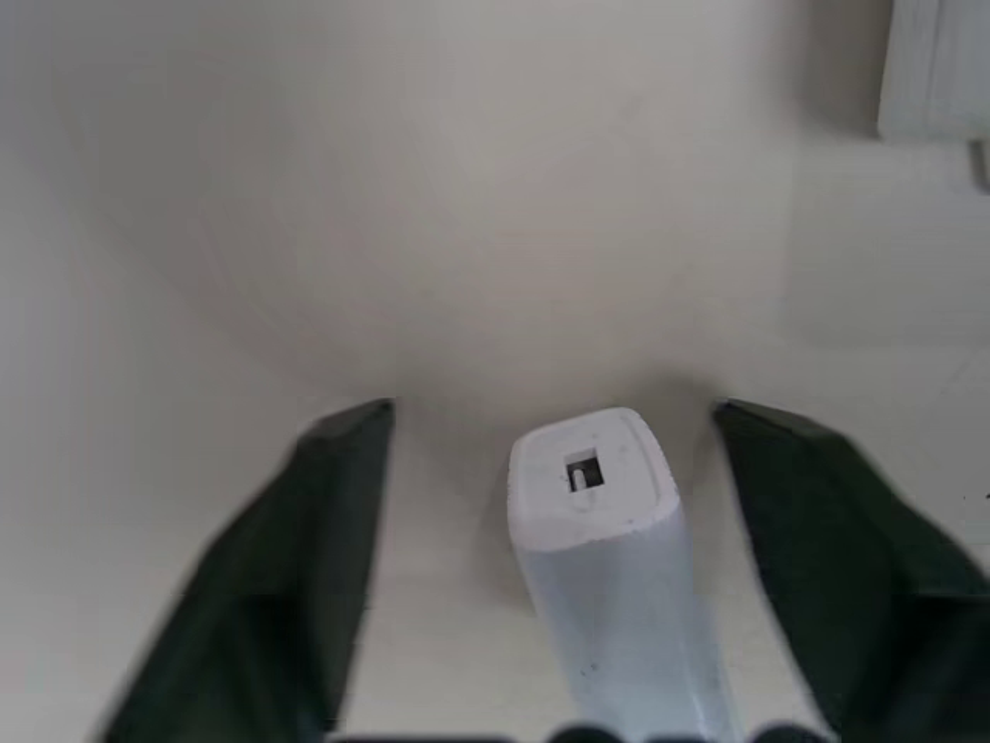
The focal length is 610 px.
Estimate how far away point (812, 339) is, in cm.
9.5
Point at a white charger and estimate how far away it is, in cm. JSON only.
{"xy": [596, 527], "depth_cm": 8.2}
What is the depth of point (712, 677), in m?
0.094
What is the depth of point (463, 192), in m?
0.090
